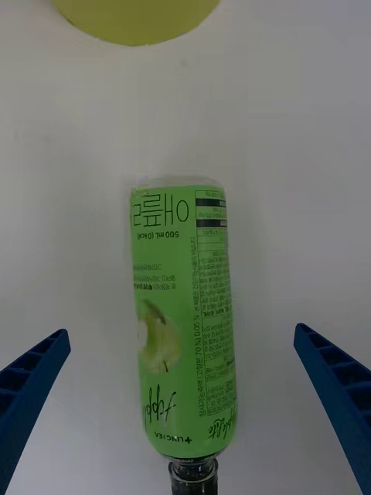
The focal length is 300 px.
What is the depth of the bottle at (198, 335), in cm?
18.5
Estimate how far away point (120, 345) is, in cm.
23.3
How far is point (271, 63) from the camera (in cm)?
23.8
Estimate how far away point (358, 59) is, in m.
0.23
